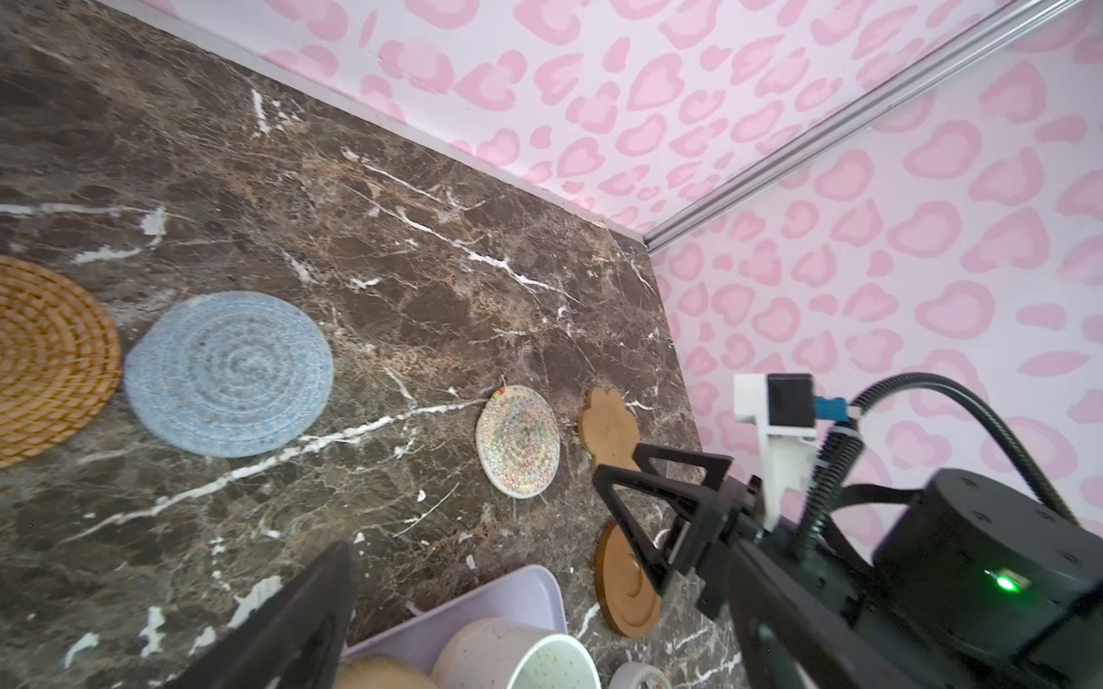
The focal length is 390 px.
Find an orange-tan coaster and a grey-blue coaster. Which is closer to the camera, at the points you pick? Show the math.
Orange-tan coaster: at (626, 594), depth ≈ 42.1 cm
Grey-blue coaster: at (227, 371), depth ≈ 24.8 cm
Compare the depths: 24.8 < 42.1
Closer to the camera: grey-blue coaster
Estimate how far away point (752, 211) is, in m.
0.687
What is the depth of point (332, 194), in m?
0.342
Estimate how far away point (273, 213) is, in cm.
30.3
